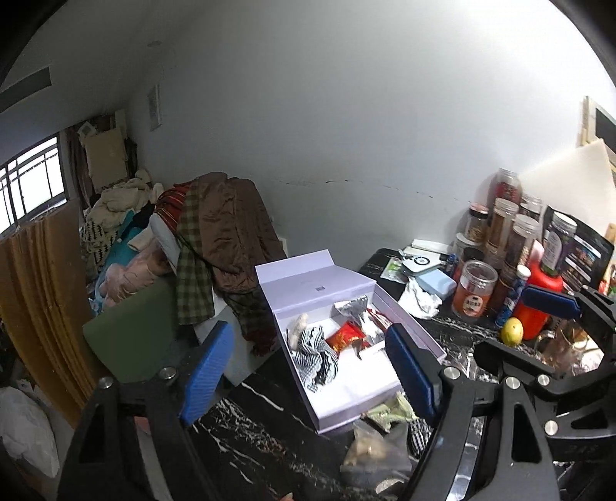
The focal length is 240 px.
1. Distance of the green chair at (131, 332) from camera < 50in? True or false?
True
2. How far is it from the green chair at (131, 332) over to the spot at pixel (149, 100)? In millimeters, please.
1829
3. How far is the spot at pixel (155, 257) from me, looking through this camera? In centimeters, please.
84.3
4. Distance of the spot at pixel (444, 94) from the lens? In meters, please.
0.413
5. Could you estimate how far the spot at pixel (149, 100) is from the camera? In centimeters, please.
130.1
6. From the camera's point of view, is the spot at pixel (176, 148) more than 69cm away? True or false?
True
